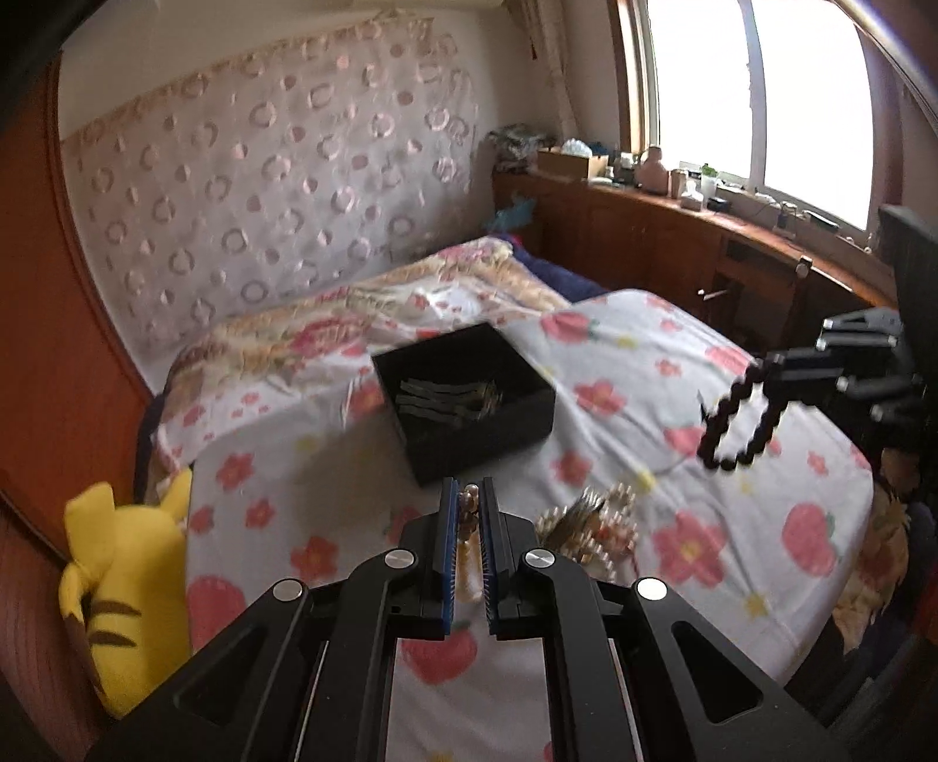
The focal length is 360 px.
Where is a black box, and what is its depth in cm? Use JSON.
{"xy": [476, 353], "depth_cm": 38.0}
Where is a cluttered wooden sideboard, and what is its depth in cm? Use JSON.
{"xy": [617, 236], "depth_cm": 147.3}
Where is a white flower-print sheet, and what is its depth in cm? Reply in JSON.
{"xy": [308, 490], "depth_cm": 30.1}
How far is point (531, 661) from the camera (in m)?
0.182
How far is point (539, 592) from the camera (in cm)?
7.0
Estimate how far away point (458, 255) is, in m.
1.376
